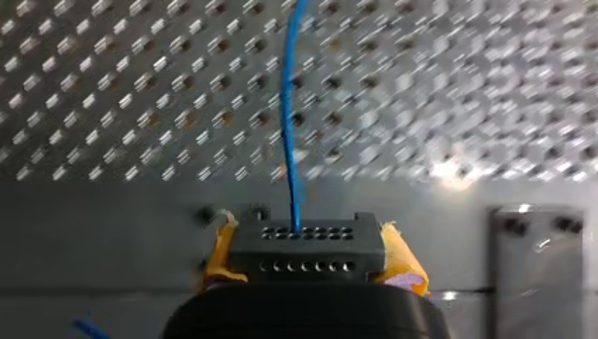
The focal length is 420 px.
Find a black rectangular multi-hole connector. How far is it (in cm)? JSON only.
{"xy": [333, 252], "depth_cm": 10.9}
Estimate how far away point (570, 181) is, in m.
0.23
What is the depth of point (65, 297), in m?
0.24
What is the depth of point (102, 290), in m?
0.24
